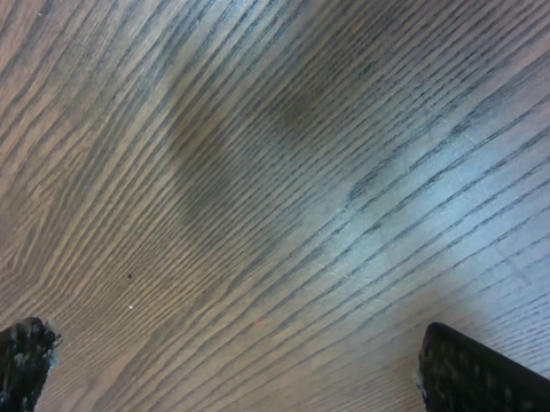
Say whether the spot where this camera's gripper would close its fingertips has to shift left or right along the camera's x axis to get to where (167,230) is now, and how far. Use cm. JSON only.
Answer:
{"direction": "left", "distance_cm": 4.4}

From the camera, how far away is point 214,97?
14.4 cm

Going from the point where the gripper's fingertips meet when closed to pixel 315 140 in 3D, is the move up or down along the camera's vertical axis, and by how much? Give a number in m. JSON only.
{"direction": "up", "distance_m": 0.061}

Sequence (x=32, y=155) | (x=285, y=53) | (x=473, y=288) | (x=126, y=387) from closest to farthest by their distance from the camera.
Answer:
1. (x=285, y=53)
2. (x=32, y=155)
3. (x=473, y=288)
4. (x=126, y=387)

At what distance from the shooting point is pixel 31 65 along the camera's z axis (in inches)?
5.58

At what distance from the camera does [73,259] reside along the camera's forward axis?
0.195 m

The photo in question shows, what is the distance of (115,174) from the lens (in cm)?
16.5

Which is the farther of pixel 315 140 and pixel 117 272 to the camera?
pixel 117 272

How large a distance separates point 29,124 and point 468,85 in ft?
0.585

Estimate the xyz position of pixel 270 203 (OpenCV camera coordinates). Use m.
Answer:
(-0.002, -0.001, 0.168)

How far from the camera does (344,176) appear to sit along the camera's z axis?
0.159m

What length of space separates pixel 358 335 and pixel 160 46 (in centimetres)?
17.3

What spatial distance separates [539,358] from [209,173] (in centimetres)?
19.6

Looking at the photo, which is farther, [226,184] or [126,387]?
[126,387]

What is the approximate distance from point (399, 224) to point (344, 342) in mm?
82

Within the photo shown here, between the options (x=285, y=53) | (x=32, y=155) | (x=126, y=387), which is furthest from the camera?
(x=126, y=387)

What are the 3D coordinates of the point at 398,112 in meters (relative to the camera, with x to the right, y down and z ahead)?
(0.046, -0.035, 0.143)

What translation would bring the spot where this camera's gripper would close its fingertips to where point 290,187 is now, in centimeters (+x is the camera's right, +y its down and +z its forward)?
(1.5, -4.3, 6.8)

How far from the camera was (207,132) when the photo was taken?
5.98 inches

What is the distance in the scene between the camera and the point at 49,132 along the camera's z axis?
15.7 cm

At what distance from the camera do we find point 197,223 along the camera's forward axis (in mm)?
176

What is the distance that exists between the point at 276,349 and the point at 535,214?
0.476 feet

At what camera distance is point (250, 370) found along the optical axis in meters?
0.231

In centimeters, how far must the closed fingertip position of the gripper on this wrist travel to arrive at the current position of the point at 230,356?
14.5

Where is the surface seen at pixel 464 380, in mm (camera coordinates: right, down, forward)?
(40, 37, 83)

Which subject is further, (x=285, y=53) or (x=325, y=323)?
(x=325, y=323)

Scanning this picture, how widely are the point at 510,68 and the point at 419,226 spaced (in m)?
0.068
